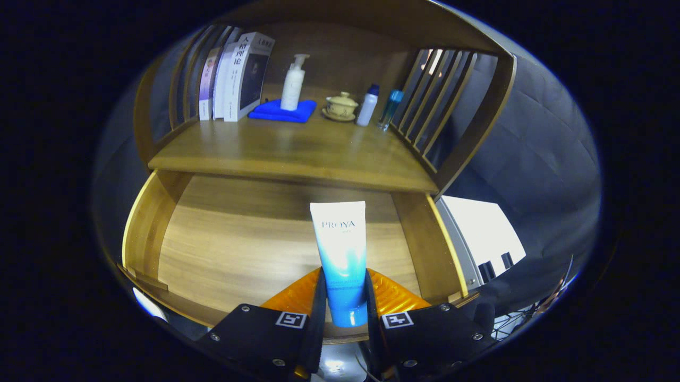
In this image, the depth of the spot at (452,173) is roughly 0.25 meters.
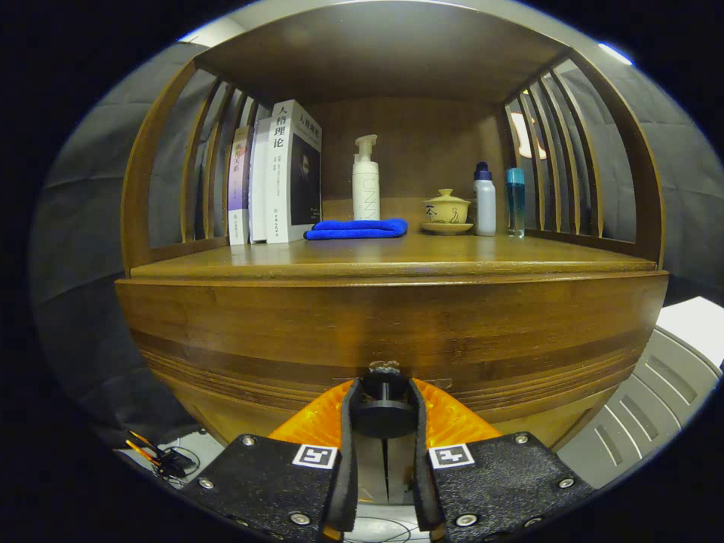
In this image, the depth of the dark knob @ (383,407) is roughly 0.11 meters.
